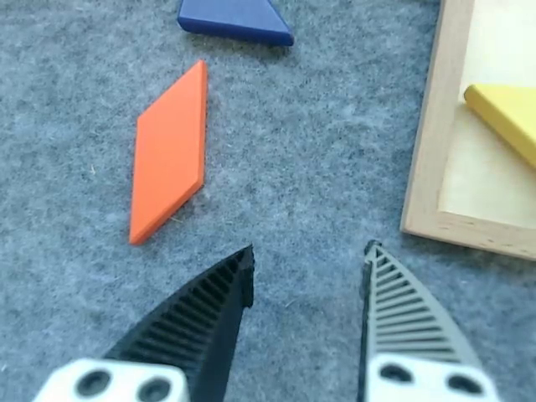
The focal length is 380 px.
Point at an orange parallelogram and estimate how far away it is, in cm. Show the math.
Pixel: (167, 151)
Endpoints: (135, 150), (204, 155)
Apparent size = √((204 − 135)² + (155 − 150)²) = 69 px
Real size ≈ 2.6 cm
Depth = focal length × real size / apparent size = 380 × 2.6 / 69 = 14.3 cm
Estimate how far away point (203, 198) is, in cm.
14.4
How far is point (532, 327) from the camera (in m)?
0.123
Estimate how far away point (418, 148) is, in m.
0.131
